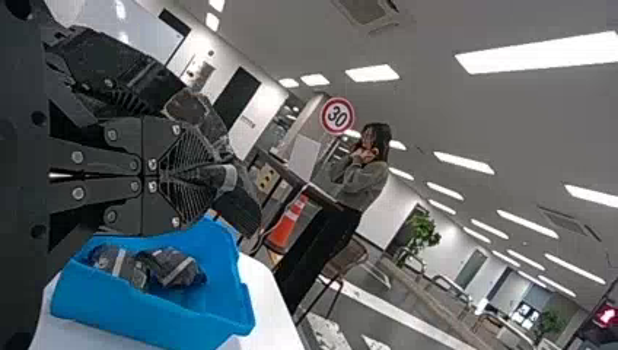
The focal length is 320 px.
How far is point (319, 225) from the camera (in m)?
2.020
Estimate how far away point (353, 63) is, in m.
4.404
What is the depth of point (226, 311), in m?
0.451
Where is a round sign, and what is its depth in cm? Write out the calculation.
Location: (337, 115)
Opposite edges: (325, 128), (350, 103)
Size in the image = √((350 - 325)² + (128 - 103)²) = 35 px
True size ≈ 41.8 cm
Distance = focal length · true size / size in the image = 320 · 41.8 / 35 = 382.2 cm
